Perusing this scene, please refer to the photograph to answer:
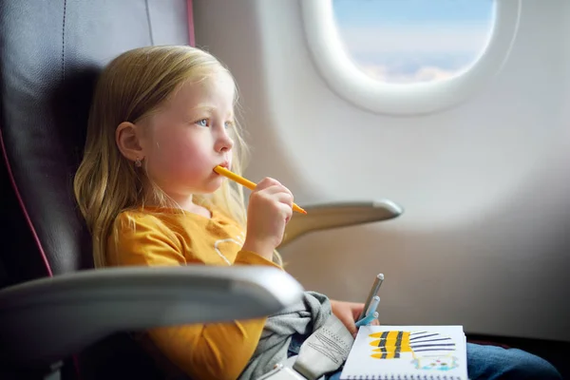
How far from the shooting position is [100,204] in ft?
3.38

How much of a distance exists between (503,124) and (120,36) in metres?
0.90

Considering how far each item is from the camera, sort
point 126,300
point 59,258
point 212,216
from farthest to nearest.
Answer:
1. point 212,216
2. point 59,258
3. point 126,300

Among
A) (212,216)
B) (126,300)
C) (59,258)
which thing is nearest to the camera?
(126,300)

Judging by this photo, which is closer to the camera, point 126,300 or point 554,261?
point 126,300

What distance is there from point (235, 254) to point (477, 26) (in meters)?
0.84

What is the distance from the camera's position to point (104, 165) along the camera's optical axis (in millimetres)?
1049

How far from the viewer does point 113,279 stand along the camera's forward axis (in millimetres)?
691

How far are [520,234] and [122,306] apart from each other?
44.5 inches

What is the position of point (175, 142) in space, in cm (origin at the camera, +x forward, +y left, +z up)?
(105, 18, 8)

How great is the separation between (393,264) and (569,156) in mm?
496

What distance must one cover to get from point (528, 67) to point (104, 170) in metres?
0.98

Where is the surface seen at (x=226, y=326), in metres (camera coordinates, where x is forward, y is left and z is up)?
(0.90, 0.08, -0.20)

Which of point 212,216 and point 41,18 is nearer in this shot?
point 41,18

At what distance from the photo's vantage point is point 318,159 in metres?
1.63

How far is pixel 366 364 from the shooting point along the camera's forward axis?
972 mm

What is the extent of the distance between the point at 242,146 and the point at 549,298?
85cm

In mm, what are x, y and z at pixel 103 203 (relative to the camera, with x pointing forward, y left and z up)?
(1045, 302, -23)

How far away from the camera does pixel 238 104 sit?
63.9 inches

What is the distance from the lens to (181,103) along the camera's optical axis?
1064 millimetres

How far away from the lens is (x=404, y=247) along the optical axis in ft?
5.30

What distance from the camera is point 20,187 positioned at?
88cm
